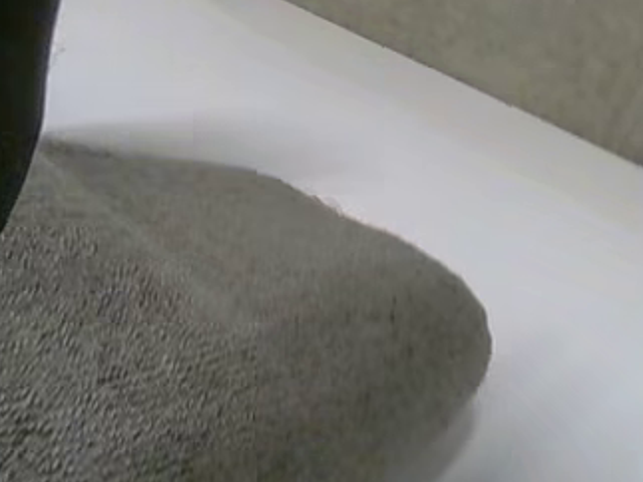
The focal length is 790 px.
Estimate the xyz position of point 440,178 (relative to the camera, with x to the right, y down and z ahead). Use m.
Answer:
(0.084, -0.044, 0.545)

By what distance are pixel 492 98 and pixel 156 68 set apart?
0.345 meters

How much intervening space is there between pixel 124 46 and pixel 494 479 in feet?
1.527

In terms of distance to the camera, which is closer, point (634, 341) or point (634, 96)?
point (634, 341)

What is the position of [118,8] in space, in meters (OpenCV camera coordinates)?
(-0.188, -0.215, 0.722)

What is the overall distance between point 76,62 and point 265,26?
0.268 m

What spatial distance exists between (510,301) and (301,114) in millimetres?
245

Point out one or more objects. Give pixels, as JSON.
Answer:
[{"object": "grey towel", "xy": [104, 421]}]

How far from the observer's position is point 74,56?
58.5 centimetres

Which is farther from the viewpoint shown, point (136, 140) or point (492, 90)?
point (492, 90)

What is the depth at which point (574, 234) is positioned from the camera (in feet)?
1.693

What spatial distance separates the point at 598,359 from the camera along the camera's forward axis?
15.53 inches

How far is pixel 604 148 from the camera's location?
71.2 cm

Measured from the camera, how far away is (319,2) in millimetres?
896

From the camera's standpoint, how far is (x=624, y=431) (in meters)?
0.354

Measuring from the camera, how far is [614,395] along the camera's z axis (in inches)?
14.66

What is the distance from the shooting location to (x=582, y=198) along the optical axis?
582mm
